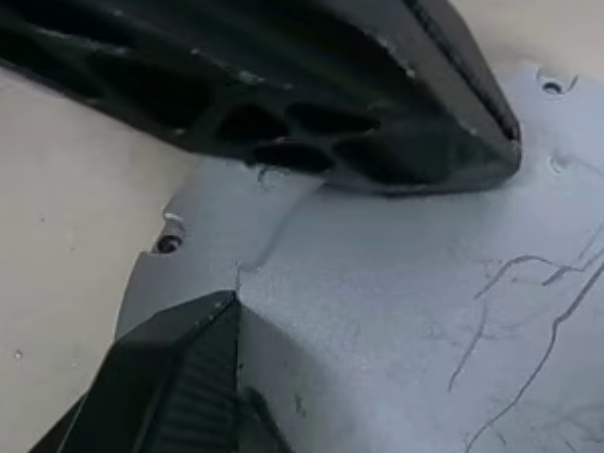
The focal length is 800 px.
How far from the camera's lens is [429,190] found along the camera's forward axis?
0.10 metres

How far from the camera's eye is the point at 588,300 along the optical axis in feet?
0.31

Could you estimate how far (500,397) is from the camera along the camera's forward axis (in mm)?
90

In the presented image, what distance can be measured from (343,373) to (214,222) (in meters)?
0.03

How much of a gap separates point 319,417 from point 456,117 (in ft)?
0.12

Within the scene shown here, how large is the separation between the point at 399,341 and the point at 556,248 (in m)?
0.02

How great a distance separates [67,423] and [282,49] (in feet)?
0.12

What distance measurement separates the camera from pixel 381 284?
0.10 m

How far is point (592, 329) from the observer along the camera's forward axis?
0.303 ft

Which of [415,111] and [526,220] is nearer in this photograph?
[415,111]

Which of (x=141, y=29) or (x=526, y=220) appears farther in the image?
(x=526, y=220)

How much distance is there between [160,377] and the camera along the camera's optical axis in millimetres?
74

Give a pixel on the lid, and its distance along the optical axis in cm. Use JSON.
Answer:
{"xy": [490, 347], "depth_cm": 9.3}

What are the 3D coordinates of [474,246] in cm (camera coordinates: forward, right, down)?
(9.8, 2.2, 0.3)

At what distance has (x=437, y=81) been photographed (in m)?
0.08

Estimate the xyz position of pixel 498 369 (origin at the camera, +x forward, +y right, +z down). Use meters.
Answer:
(0.091, 0.023, 0.017)

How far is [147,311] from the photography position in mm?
102
